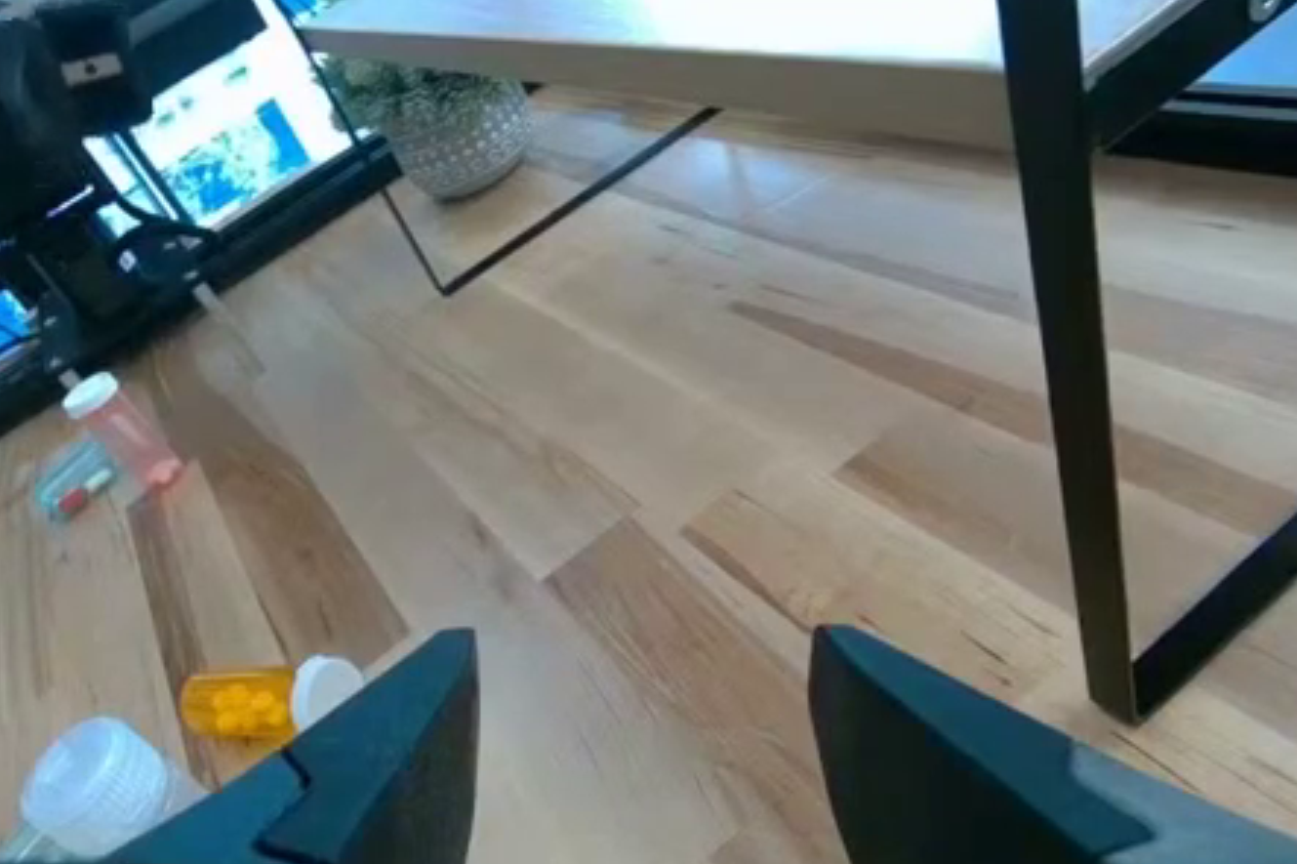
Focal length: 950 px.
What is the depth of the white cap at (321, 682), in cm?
28.2
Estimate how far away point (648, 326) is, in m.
0.403
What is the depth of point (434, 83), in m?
0.550
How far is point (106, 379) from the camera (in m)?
0.493
